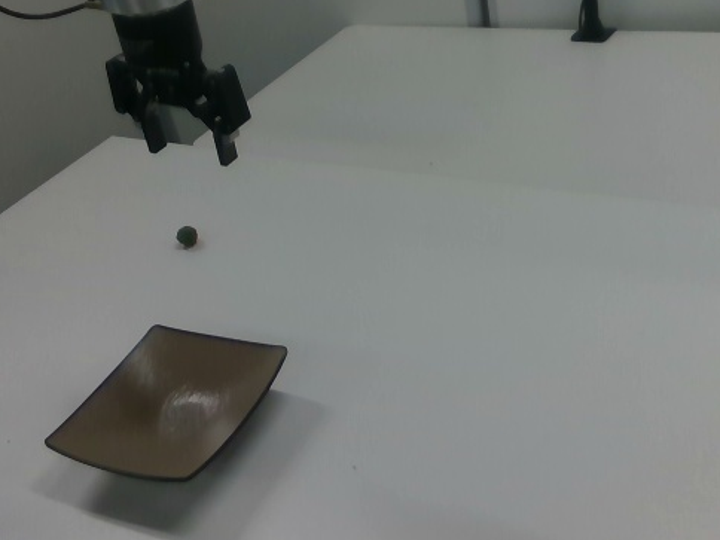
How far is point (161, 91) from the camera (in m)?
0.90
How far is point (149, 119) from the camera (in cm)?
93.9
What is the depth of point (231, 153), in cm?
90.8
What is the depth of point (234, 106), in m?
0.89
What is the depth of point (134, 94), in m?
0.94
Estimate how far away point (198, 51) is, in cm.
86.8
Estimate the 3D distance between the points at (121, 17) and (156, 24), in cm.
4.8
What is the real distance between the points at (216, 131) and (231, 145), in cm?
2.3
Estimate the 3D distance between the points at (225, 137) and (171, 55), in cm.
9.7
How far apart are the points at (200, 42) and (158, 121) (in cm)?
12.0
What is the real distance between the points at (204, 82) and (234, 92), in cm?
3.0
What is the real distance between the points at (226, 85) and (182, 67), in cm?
4.6
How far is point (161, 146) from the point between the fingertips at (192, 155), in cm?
4.3
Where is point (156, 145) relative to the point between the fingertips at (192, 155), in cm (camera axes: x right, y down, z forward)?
-4.1, -1.2, 1.2
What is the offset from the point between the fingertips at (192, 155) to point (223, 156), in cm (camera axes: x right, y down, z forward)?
3.9, 0.4, -3.3
